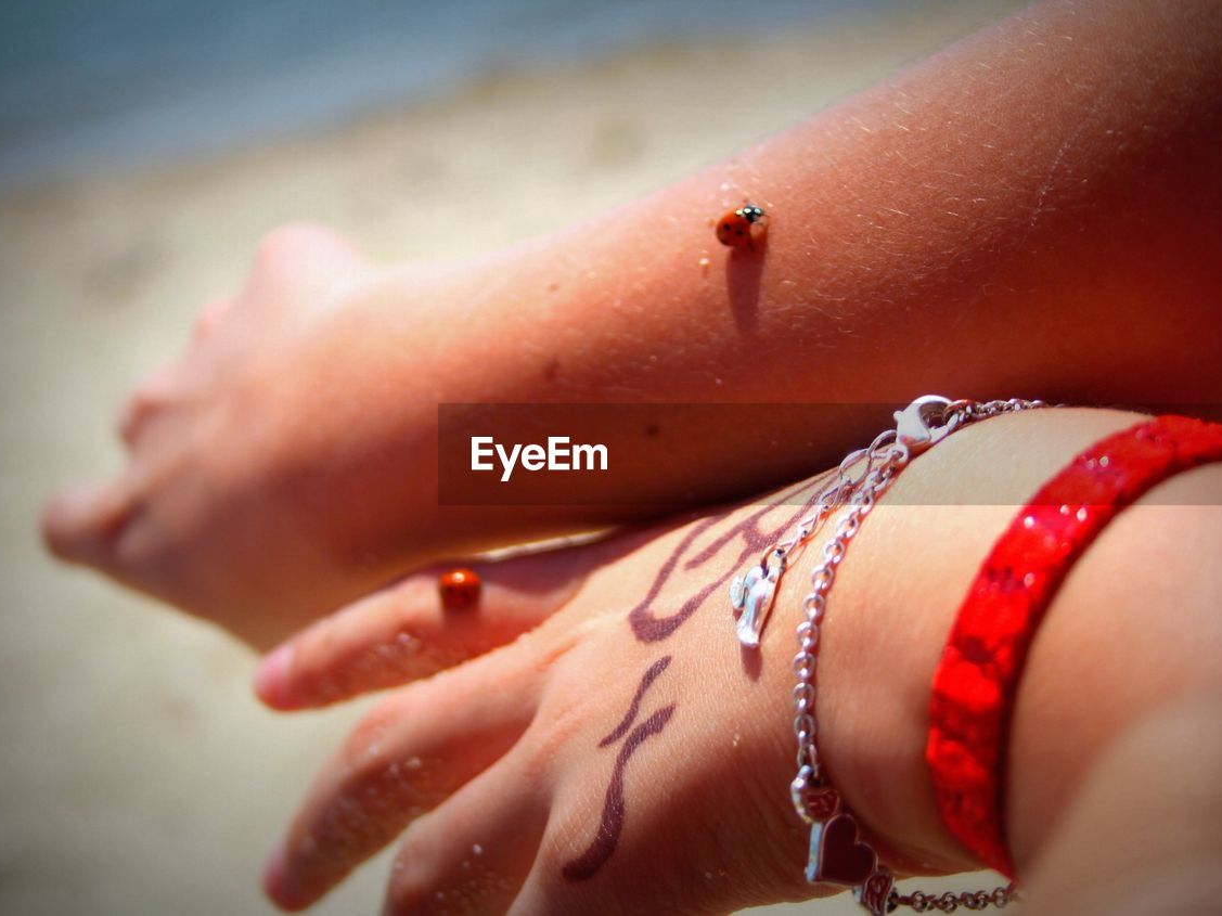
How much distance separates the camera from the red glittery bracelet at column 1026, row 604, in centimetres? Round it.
Close to 15 cm.
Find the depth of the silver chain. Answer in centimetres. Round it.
19 cm or so.
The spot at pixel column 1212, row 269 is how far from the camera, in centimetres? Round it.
Roughly 19 cm from the viewpoint.
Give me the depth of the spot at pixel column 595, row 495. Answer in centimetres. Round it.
It's roughly 24 cm from the lens.
